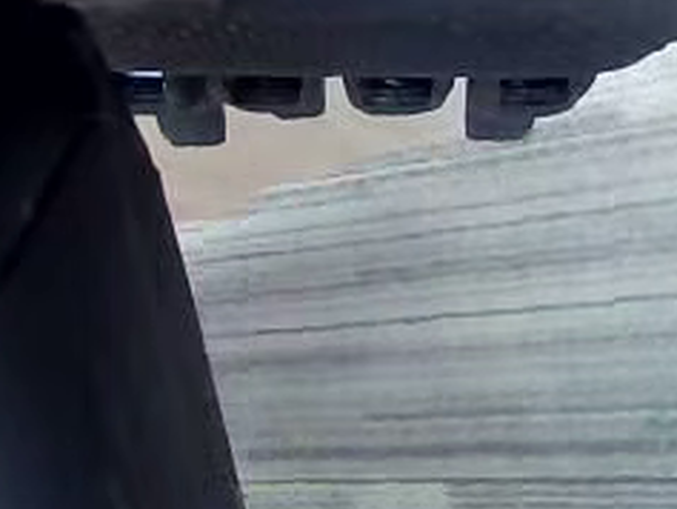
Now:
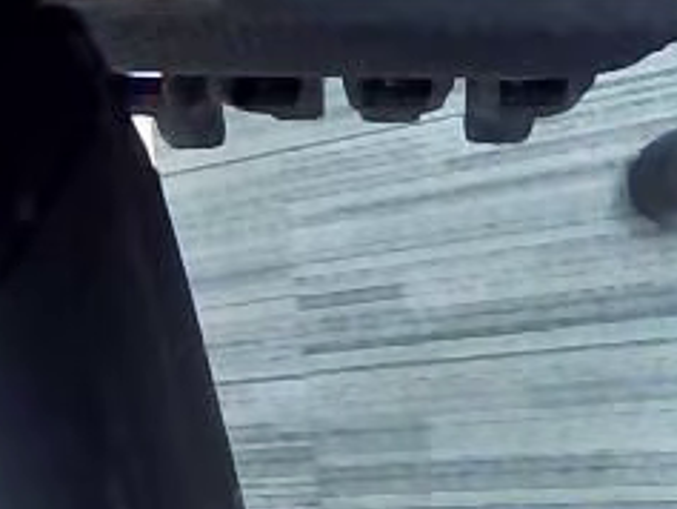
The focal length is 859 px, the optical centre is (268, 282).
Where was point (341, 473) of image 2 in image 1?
out of view
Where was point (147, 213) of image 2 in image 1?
on the gripper
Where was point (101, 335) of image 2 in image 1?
on the gripper
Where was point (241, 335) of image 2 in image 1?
out of view
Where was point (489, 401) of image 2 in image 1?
out of view
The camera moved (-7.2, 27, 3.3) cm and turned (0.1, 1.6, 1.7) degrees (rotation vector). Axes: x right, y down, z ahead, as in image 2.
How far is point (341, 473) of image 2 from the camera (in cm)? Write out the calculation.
In image 1: out of view, so can't triangulate
Depth by eye: about 67.4 cm
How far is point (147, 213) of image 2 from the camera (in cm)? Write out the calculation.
In image 1: it moves with the camera, so can't triangulate
Depth by eye: about 7.3 cm
